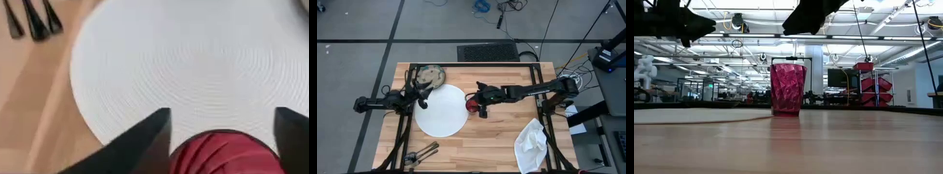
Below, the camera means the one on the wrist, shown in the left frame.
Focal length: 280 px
### Give me the range from the camera to the surface at (76, 48).
Estimated at 38.6 centimeters.

### Estimate the distance from the camera to the surface at (101, 126).
Roughly 32.6 centimeters.

### distance the surface at (101, 126) and the surface at (224, 82)
Roughly 15.6 centimeters.

